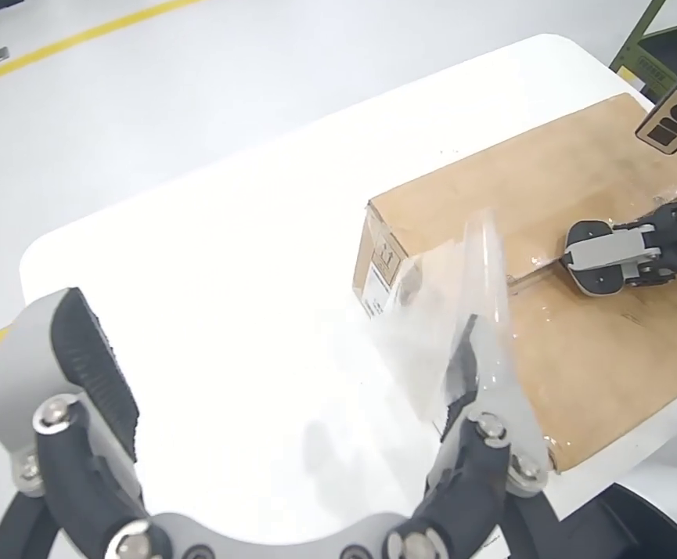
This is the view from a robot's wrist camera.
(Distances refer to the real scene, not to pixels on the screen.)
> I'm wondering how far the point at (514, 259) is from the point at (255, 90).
~1.54 meters.
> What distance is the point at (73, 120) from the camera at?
~1.43 meters.
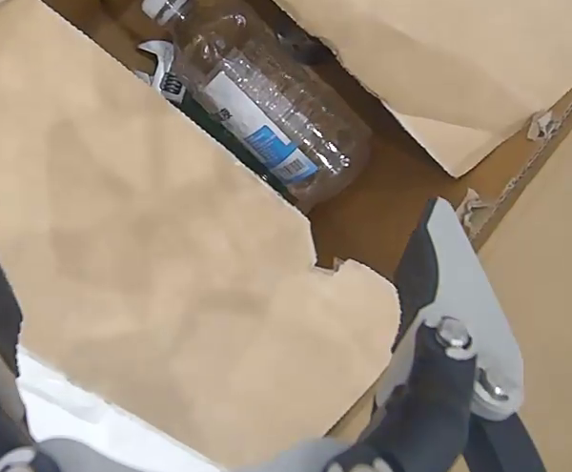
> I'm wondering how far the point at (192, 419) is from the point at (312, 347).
~0.06 meters.
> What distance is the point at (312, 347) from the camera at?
~0.22 meters.
